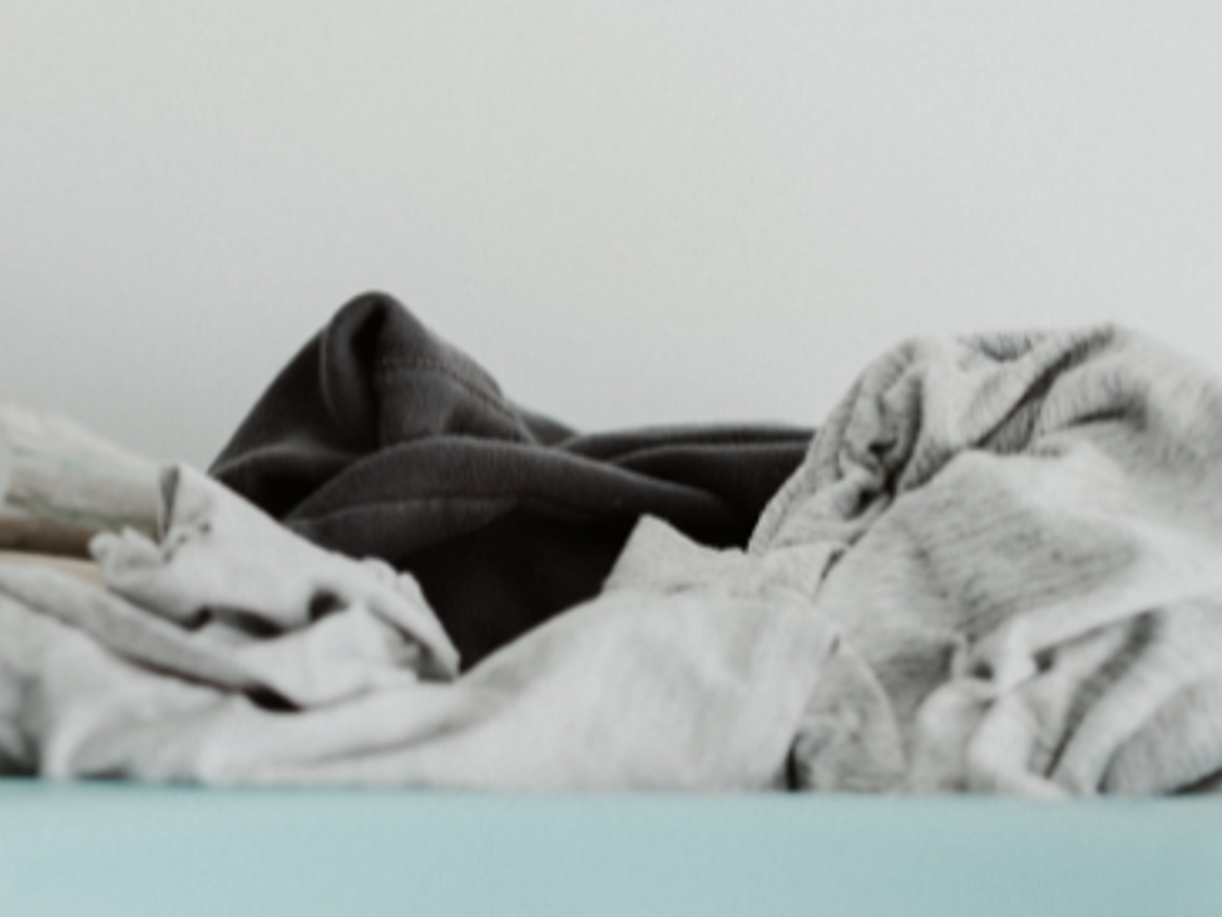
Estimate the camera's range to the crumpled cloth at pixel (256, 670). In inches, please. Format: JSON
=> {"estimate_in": 26.2}
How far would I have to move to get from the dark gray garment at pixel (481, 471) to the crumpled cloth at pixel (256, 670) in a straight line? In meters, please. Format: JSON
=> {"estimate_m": 0.162}
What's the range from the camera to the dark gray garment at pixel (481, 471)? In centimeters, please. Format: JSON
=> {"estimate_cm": 81.0}
